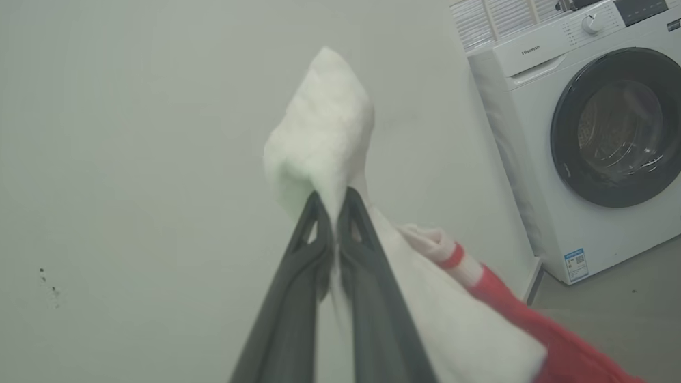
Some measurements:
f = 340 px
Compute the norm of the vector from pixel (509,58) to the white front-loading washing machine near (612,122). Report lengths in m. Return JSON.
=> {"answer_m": 0.350}
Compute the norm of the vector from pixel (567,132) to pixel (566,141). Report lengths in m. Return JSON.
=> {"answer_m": 0.023}
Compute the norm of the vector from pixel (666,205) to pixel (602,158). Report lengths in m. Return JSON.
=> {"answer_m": 0.246}
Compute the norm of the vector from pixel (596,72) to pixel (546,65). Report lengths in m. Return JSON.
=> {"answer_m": 0.124}
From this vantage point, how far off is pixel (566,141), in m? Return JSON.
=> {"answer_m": 0.832}
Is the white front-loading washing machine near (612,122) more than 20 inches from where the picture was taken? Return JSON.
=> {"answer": true}
